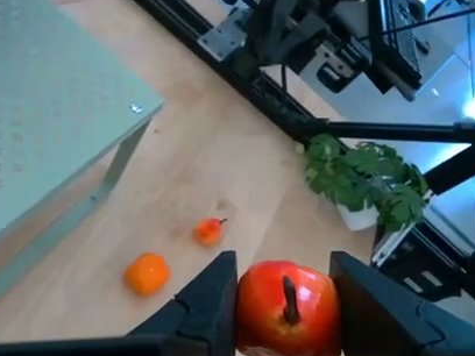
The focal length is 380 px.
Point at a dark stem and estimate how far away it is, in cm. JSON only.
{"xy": [292, 319], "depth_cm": 8.5}
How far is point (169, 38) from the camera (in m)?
0.607
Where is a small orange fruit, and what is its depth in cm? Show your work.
Location: (148, 271)
Edges: (132, 289), (164, 258)
Apparent size = sqrt((164 - 132)**2 + (289 - 258)**2) = 45 px
True size ~ 4.3 cm
Depth = focal length * true size / apparent size = 380 * 4.3 / 45 = 36.3 cm
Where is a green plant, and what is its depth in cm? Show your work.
Location: (360, 176)
Edges: (308, 145), (423, 207)
Apparent size = sqrt((423 - 308)**2 + (207 - 145)**2) = 131 px
True size ~ 20.0 cm
Depth = focal length * true size / apparent size = 380 * 20.0 / 131 = 58.0 cm
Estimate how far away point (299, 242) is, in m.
0.553
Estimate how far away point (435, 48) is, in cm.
120.9
